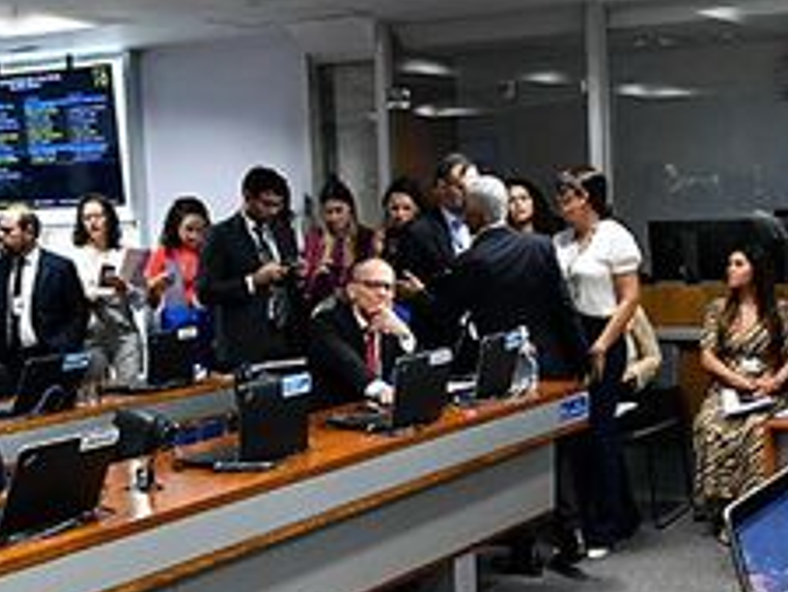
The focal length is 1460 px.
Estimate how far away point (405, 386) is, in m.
4.480
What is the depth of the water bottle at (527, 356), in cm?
530.5
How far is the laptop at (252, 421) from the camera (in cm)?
388.9
